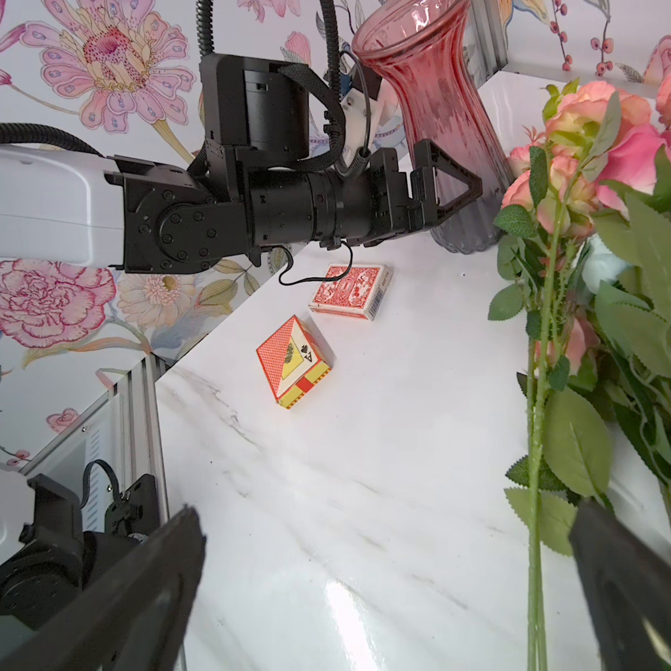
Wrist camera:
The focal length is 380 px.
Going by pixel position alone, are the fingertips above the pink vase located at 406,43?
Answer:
No
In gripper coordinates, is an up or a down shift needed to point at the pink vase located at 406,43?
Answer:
Up
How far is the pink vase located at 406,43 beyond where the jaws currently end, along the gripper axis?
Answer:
26.9 cm
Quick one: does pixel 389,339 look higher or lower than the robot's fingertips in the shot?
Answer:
Higher
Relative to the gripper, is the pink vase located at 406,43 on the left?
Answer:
No
